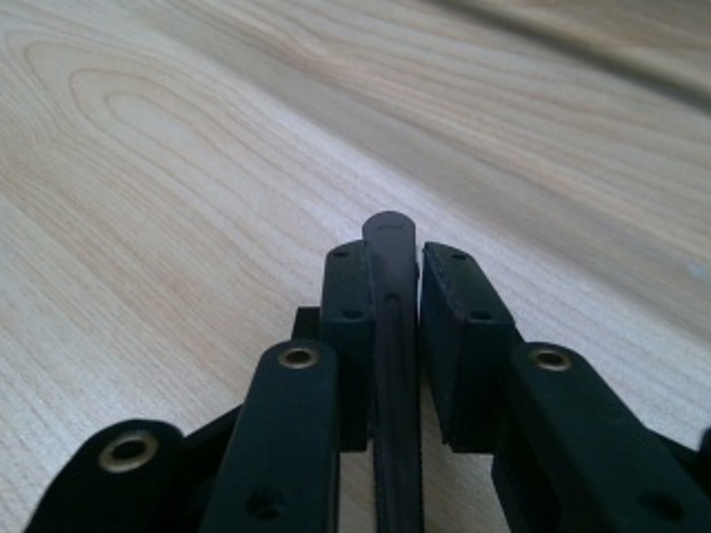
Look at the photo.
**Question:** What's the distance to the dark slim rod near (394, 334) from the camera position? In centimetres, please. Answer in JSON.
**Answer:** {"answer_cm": 9.2}

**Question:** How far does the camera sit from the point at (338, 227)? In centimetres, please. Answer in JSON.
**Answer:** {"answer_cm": 12.8}

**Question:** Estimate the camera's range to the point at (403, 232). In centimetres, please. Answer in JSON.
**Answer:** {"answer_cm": 10.4}

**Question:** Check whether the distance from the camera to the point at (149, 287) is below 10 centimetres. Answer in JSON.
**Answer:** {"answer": false}

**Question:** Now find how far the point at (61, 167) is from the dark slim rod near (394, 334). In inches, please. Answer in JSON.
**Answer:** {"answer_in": 4.8}

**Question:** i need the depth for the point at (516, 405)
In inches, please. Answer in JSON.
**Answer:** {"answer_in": 2.5}

